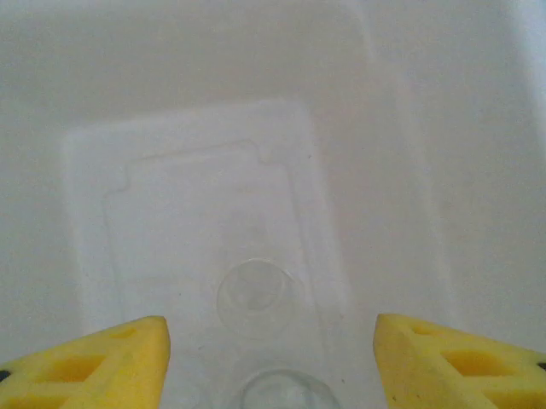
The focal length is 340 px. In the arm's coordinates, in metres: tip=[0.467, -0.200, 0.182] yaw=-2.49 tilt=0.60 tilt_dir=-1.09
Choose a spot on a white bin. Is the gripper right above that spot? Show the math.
White bin: at (409, 170)
Spot straight below the gripper: (244, 282)
Error right in the picture: about 0.066 m
Error up in the picture: about 0.057 m
Picture right, in the arm's axes = (cos(yaw), sin(yaw)) = (cos(-2.49), sin(-2.49)) = (-0.795, -0.606)
Picture up, in the arm's axes = (-sin(yaw), cos(yaw)) = (0.606, -0.795)
Move = error right * picture right + error up * picture up = 0.066 * (-0.795, -0.606) + 0.057 * (0.606, -0.795) = (-0.018, -0.085) m
New position = tip + move = (0.467, -0.200) + (-0.018, -0.085) = (0.449, -0.285) m
Distance to move = sqrt((-0.018)^2 + (-0.085)^2) = 0.087 m
Lined up (within 0.02 m)? 0.087 >= 0.02, so no
